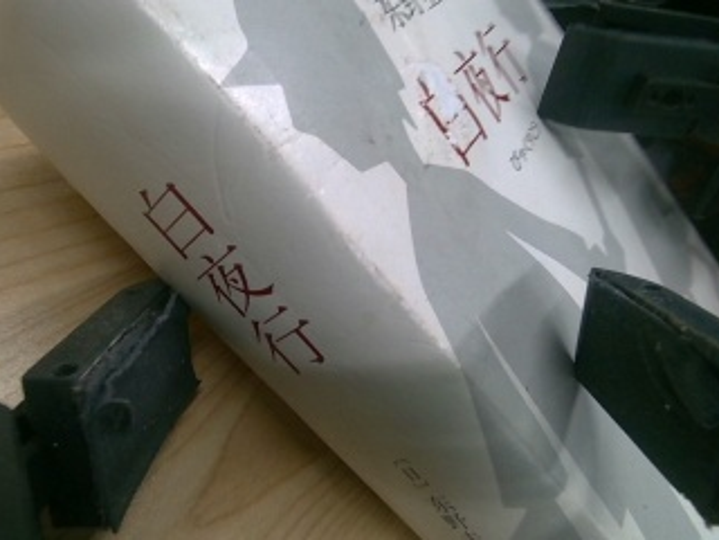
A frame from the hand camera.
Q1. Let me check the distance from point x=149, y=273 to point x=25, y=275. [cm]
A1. 2.3 centimetres

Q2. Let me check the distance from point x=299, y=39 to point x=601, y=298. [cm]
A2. 6.6 centimetres

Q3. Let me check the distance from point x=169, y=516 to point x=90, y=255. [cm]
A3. 5.5 centimetres

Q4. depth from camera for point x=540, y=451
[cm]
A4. 8.1 centimetres

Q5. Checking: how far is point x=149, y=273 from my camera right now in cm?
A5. 10.4 centimetres

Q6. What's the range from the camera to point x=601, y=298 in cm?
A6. 8.7 centimetres

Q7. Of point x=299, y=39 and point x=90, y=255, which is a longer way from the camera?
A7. point x=90, y=255

